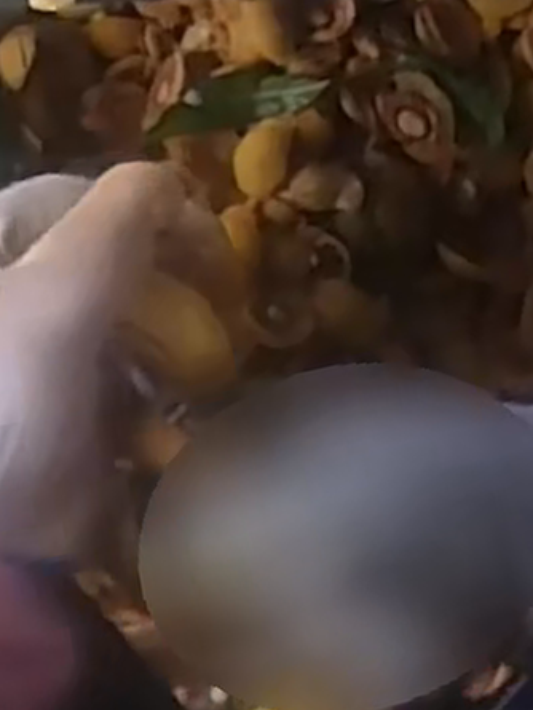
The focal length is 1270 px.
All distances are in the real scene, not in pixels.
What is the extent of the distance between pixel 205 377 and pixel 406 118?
0.269 metres

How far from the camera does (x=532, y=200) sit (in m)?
0.599

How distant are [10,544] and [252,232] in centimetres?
27.6

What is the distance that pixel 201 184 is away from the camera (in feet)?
1.904

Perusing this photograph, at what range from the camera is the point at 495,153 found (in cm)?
58.7

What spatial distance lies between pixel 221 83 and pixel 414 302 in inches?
5.33

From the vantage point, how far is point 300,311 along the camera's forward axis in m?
0.559

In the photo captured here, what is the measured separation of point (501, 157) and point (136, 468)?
31.4 centimetres

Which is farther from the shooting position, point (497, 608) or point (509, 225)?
point (509, 225)

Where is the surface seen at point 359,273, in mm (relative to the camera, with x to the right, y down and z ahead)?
(43, -37, 578)

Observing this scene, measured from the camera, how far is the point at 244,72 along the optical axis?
580 mm

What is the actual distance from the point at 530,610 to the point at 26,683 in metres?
0.128

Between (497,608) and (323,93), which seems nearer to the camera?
(497,608)

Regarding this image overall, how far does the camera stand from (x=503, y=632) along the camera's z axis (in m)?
0.336

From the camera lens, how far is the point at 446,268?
58.7 cm

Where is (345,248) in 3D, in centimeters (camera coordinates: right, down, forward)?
(3.6, -4.9, 57.5)

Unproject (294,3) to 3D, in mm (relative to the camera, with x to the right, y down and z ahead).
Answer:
(13, -161, 570)

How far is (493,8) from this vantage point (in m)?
0.585

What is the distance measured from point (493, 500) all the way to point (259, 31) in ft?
1.005

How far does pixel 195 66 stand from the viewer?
0.588 meters
